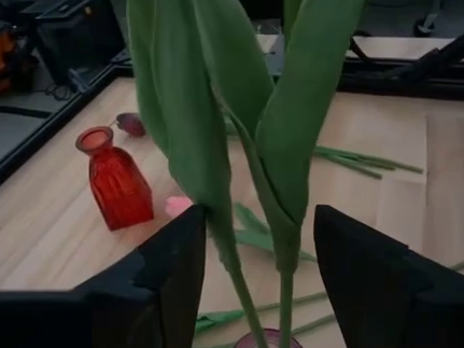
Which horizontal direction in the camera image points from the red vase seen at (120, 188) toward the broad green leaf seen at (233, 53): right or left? Right.
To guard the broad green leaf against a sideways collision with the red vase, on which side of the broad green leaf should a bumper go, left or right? Left.
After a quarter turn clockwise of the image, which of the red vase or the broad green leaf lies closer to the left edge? The red vase.
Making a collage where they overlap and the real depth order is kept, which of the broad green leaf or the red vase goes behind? The red vase.
